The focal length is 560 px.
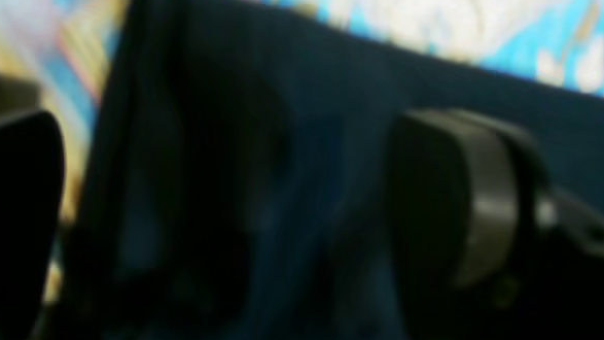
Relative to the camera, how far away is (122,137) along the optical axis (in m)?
0.12

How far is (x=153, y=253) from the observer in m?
0.13

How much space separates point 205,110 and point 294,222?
3.5cm

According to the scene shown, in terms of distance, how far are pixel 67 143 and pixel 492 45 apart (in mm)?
131

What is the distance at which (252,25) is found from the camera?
13.9 centimetres

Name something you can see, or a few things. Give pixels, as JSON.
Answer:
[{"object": "T-shirt", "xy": [355, 219]}]

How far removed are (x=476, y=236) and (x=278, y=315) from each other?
0.08 m

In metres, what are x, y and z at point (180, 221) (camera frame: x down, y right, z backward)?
(0.012, -0.029, -0.130)

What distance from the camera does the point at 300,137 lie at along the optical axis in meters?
0.14

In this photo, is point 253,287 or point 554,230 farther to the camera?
point 253,287

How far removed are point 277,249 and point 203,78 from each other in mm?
46

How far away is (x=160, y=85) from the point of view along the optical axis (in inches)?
4.96

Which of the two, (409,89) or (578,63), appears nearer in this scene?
(409,89)

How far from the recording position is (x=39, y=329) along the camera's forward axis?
5.00 inches

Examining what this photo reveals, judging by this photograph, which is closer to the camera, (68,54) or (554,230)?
(554,230)

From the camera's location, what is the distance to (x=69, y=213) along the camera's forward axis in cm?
12.2

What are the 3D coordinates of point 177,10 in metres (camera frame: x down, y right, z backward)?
(-0.040, -0.032, -0.140)

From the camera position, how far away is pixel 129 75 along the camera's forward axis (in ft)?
0.43
